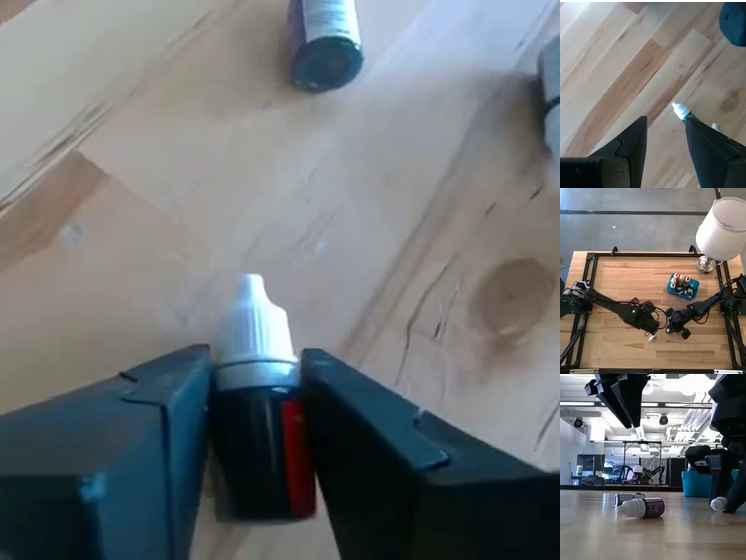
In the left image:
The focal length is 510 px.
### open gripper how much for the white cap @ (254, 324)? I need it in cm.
Best guess: 1.3 cm.

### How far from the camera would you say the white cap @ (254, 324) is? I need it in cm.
10.0 cm.

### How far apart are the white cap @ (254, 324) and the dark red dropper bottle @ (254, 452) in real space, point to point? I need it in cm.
approx 2.4 cm

